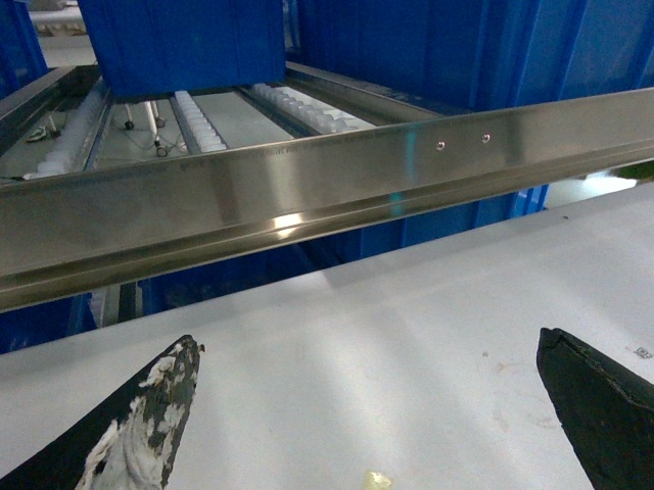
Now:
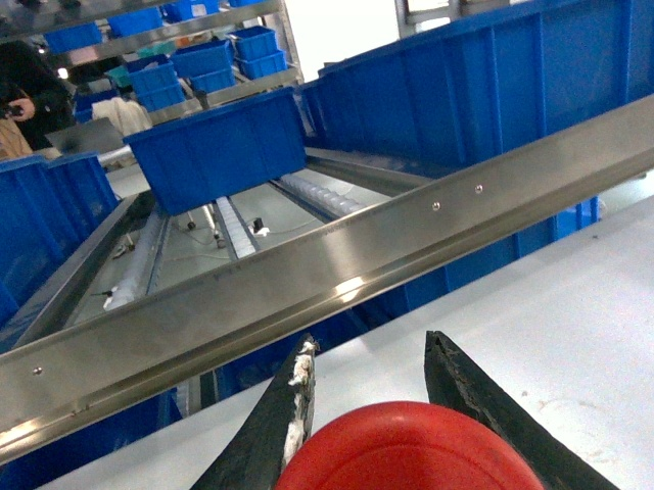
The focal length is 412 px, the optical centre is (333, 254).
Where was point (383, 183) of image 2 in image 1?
[376, 113]
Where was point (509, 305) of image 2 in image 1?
[479, 267]
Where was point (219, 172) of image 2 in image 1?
[183, 59]
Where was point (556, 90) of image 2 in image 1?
[584, 52]
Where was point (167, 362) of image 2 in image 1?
[103, 257]
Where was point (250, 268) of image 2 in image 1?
[225, 166]
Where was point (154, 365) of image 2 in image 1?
[87, 258]
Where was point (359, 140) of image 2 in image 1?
[349, 63]
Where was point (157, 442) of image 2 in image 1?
[75, 348]
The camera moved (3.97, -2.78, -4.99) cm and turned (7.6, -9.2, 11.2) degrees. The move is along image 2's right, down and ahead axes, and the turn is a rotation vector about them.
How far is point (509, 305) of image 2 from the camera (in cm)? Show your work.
In image 1: (479, 267)
Lens distortion: small
Corrected for the turn = (479, 267) rotated by (-7.6, 9.2, -11.2) degrees = (565, 287)
Shift in x = 565 - 509 = 56 px
Pixels from centre = 565 - 333 = 232 px
Depth = (focal length · move right - pixels from centre · move ahead) / shift = (412 · 3.97 - 232 · (-4.99)) / 56 = (1635.64 - (-1157.68)) / 56 = 2793.32 / 56 = 49.9 cm
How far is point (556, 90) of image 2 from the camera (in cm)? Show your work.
In image 1: (584, 52)
Lens distortion: small
Corrected for the turn = (584, 52) rotated by (-7.6, 9.2, -11.2) degrees = (621, 46)
Shift in x = 621 - 556 = 65 px
Pixels from centre = 621 - 333 = 288 px
Depth = (focal length · move right - pixels from centre · move ahead) / shift = (412 · 3.97 - 288 · (-4.99)) / 65 = (1635.64 - (-1437.12)) / 65 = 3072.76 / 65 = 47.3 cm
